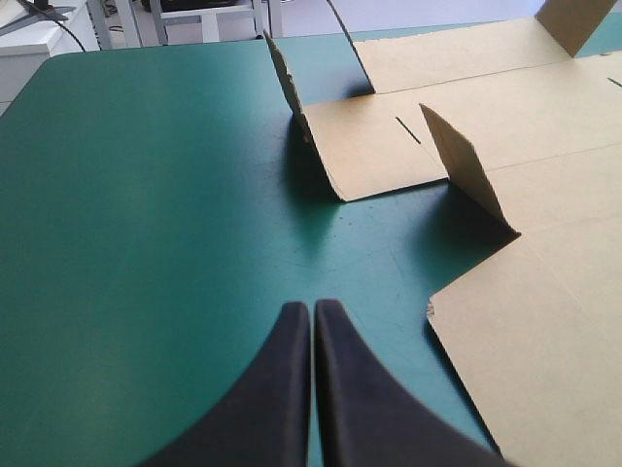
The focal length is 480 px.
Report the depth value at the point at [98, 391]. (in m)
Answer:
Depth: 0.294 m.
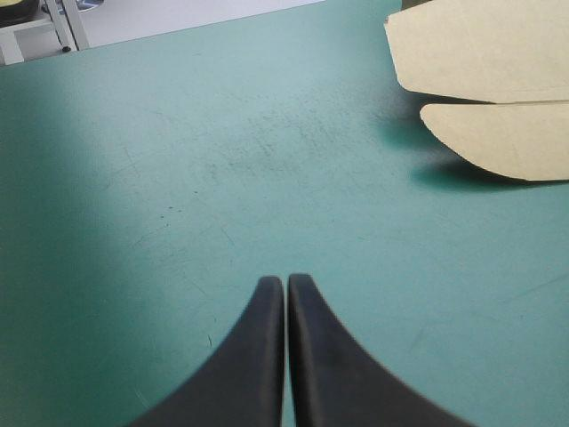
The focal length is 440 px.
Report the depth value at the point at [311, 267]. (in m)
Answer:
Depth: 0.352 m.
